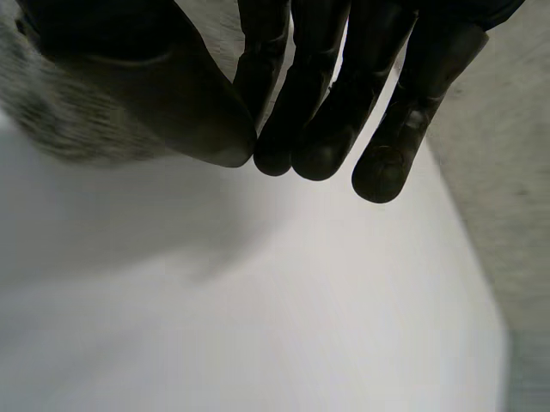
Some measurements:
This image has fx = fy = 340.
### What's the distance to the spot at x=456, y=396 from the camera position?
~358 mm

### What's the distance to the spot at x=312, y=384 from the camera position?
~206 mm

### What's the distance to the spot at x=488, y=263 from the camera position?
~613 mm

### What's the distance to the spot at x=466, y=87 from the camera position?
~574 mm

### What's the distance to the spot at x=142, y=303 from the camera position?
~150 mm

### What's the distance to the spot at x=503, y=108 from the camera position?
~549 mm

